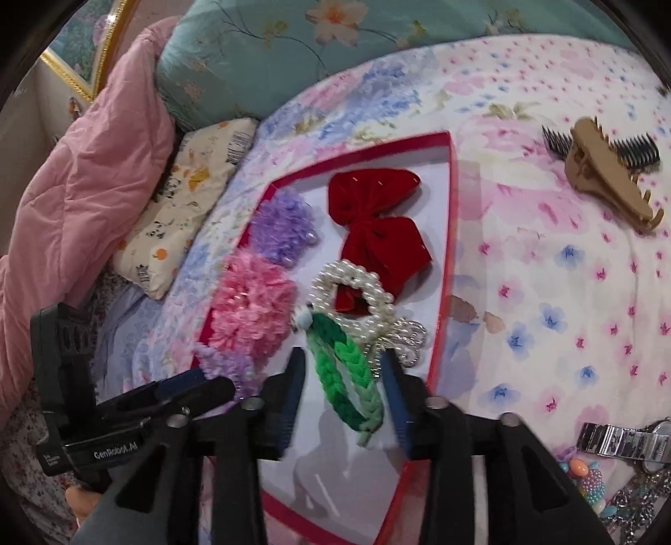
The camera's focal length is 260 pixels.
[request] Looking at this photo, what's the depth of the silver brooch @ <409, 336>?
[reply] 0.142 meters.
[request] Compute the depth of the red velvet bow @ <378, 227> in camera coordinates.
[reply] 0.172 meters.
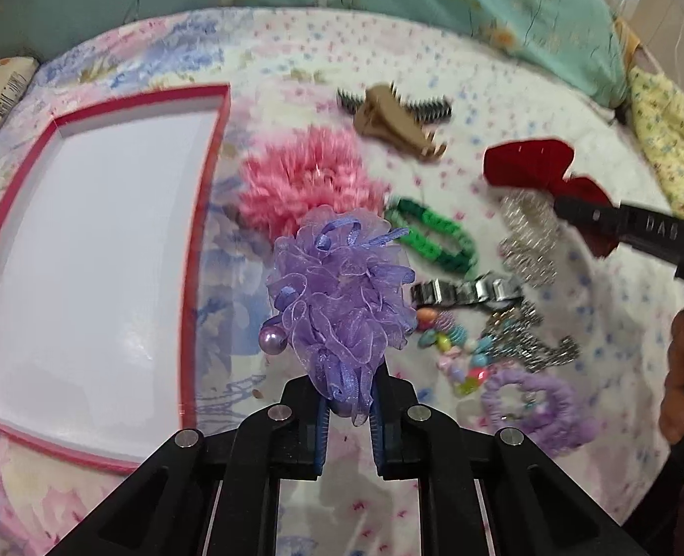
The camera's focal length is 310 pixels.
[request] Looking at this photo, what's the depth of the red-rimmed white tray @ <196, 227>?
[reply] 0.166 meters.
[request] Compute the depth of the bow @ <530, 162> in camera coordinates.
[reply] 0.206 meters.
